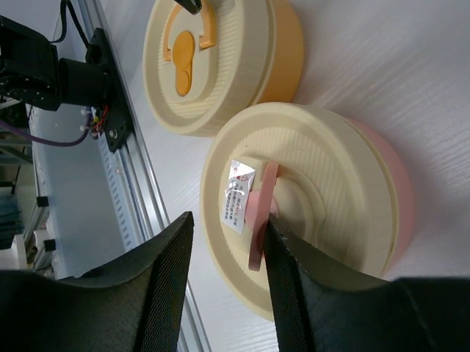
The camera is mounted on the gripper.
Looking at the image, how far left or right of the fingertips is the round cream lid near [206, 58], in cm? 1.4 cm to the left
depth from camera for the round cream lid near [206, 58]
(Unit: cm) 17.8 cm
